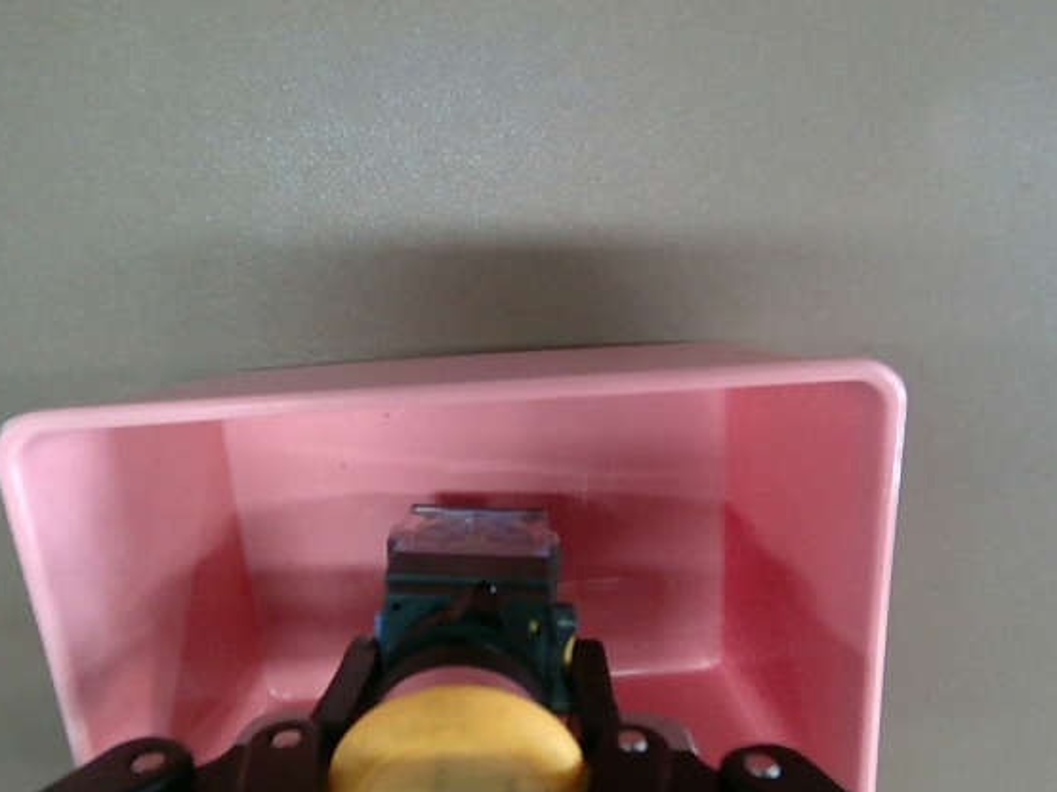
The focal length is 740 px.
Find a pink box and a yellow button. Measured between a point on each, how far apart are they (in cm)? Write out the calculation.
Pink box: pixel (203, 525), depth ≈ 17.1 cm
Yellow button: pixel (456, 775), depth ≈ 10.1 cm
Offset in the image plane ≈ 7.0 cm
Depth offset = 17.1 − 10.1 = 7.0 cm
Distance = √(offset in the image plane² + depth offset²) = √(7.0² + 7.0²) = 9.9 cm
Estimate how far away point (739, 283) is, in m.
0.186
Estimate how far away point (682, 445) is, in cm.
19.4
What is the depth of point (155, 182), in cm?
17.3
